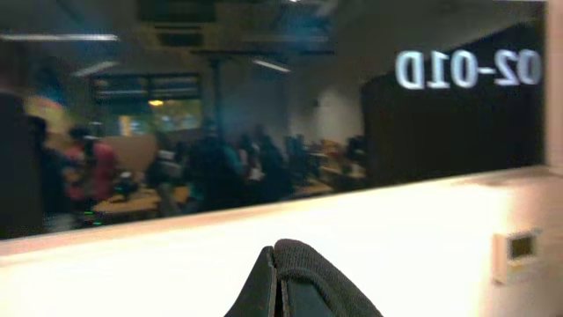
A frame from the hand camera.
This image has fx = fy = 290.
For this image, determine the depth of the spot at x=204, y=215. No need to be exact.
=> 56 centimetres
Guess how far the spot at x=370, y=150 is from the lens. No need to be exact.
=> 64 centimetres
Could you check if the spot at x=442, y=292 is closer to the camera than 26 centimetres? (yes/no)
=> no
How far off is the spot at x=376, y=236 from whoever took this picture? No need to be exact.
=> 61 centimetres
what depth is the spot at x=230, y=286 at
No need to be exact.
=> 54 centimetres
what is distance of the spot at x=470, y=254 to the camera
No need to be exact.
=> 67 centimetres
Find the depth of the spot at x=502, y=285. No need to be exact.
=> 69 centimetres
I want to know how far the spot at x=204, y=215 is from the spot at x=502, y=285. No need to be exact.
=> 74 centimetres
